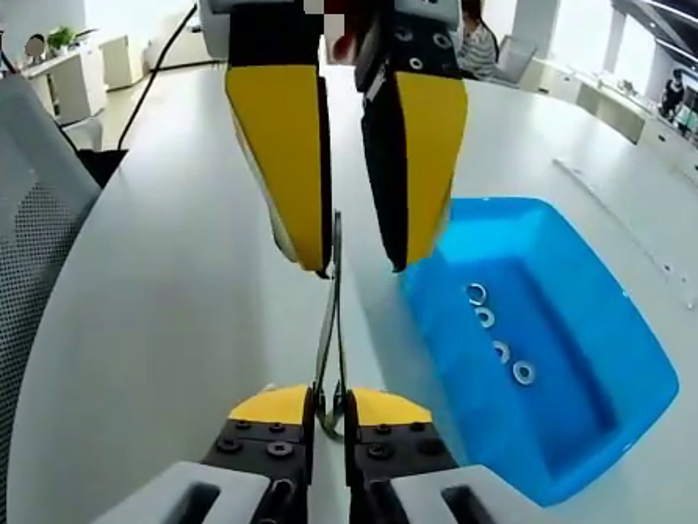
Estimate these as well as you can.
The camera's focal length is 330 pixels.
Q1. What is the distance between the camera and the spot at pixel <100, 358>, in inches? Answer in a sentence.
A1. The distance between the lens and the spot at pixel <100, 358> is 5.6 inches.

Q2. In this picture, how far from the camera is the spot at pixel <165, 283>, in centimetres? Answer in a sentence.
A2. From the lens, the spot at pixel <165, 283> is about 18.9 centimetres away.

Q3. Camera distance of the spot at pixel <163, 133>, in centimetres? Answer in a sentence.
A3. From the viewpoint of this photo, the spot at pixel <163, 133> is 34.7 centimetres away.

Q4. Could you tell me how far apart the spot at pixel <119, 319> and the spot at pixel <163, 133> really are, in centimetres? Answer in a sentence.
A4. In the real scene, the spot at pixel <119, 319> and the spot at pixel <163, 133> are separated by 28.6 centimetres, point to point.

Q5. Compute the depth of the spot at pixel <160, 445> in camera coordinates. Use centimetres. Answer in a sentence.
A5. The range from the camera to the spot at pixel <160, 445> is 12.0 centimetres.

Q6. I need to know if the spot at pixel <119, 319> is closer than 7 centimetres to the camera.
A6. No

